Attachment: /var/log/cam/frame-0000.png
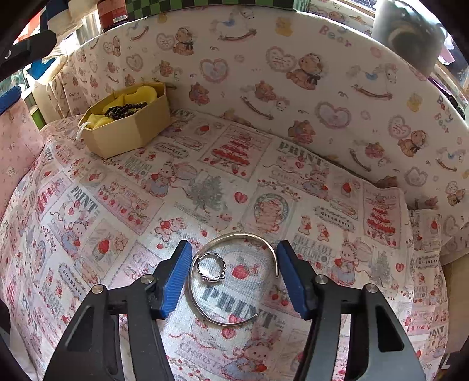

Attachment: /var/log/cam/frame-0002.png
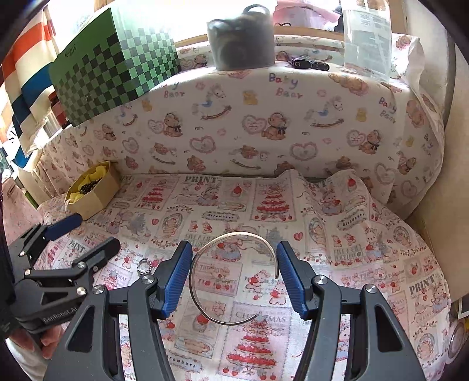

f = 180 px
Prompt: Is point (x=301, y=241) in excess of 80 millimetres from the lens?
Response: yes

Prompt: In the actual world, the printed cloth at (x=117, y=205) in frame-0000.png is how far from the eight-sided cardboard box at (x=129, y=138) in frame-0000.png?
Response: approx. 72 millimetres

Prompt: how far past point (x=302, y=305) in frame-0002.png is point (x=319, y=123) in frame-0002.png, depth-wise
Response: approx. 117 millimetres

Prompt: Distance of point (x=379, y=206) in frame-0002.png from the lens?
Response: approx. 198 millimetres

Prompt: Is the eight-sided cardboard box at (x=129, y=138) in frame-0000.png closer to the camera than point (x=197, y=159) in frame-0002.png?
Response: yes

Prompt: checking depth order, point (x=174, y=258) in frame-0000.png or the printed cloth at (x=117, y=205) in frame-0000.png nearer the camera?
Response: point (x=174, y=258) in frame-0000.png

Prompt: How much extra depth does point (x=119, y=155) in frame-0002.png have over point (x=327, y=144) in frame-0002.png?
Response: approx. 79 millimetres

